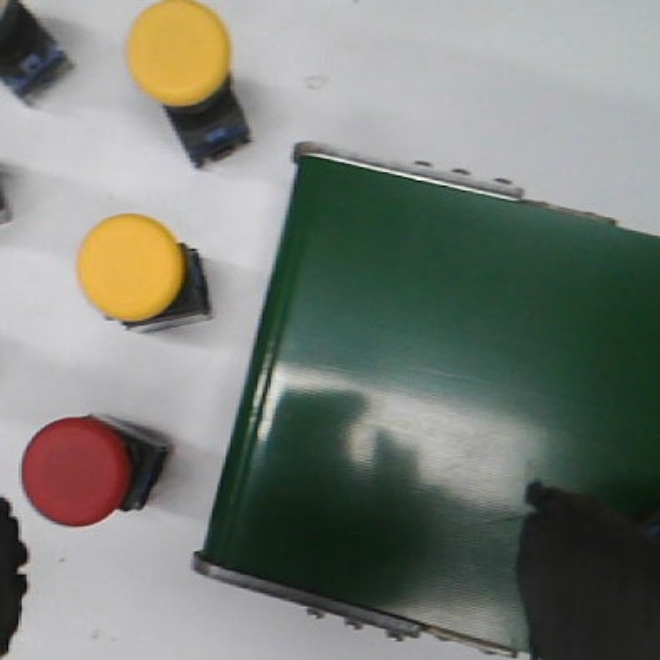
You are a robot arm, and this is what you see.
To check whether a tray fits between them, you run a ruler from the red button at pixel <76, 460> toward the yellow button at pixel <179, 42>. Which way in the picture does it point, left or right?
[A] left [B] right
[B]

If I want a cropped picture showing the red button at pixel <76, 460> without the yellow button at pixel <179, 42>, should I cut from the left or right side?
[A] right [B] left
[A]

